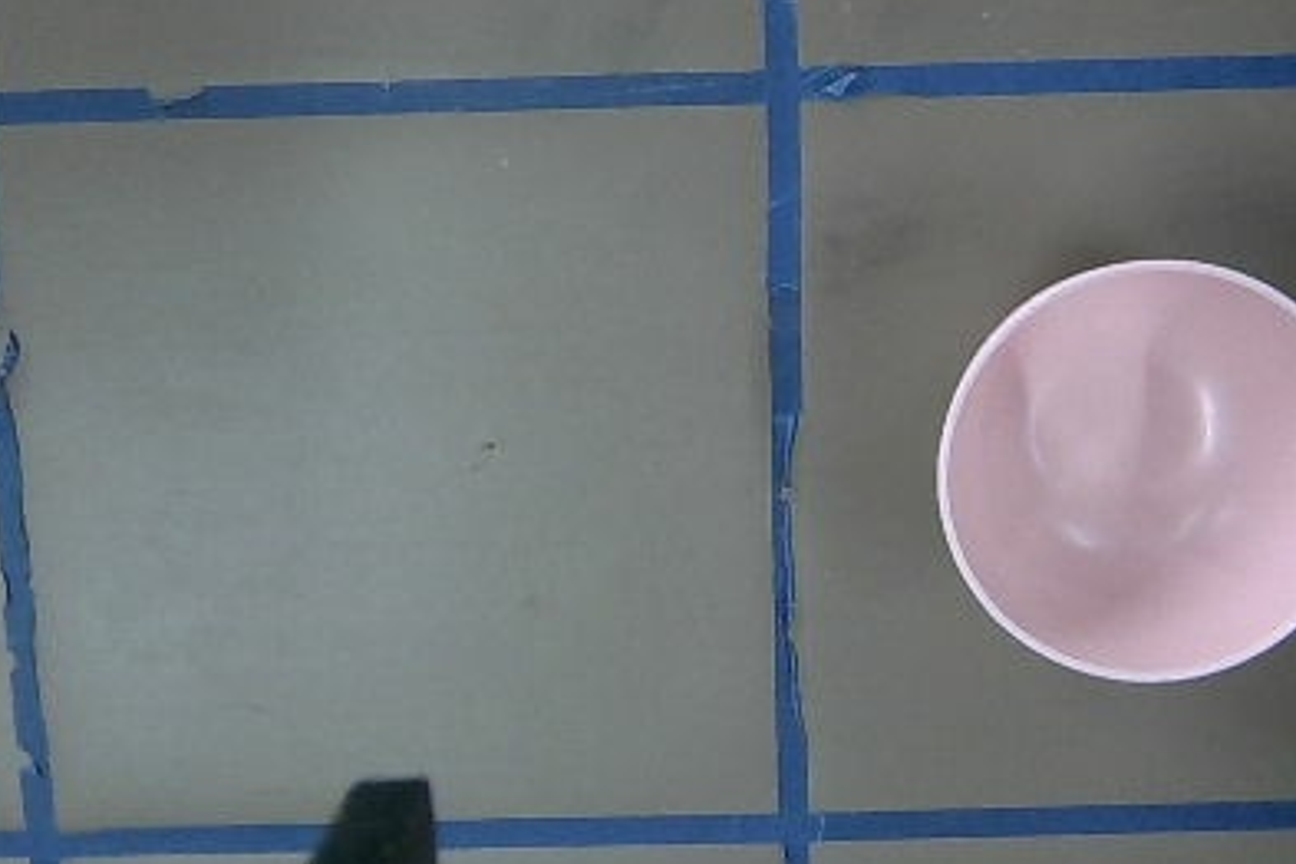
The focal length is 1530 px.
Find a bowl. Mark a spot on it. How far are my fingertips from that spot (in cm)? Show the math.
Where the fingertips would meet: pixel (892, 807), depth ≈ 16.0 cm
Bowl: pixel (1155, 440), depth ≈ 47.0 cm
Forward = object depth - fingertip depth = 47.0 - 16.0 = 31.0 cm
Right of the fingertips ≈ 10.4 cm
Down from the fingertips ≈ -0.1 cm
Distance = √(forward² + right² + down²) = √(31.0² + 10.4² + (-0.1)²) = 32.7 cm
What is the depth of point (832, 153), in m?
0.459
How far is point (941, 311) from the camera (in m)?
0.467
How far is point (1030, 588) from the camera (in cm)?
44.3
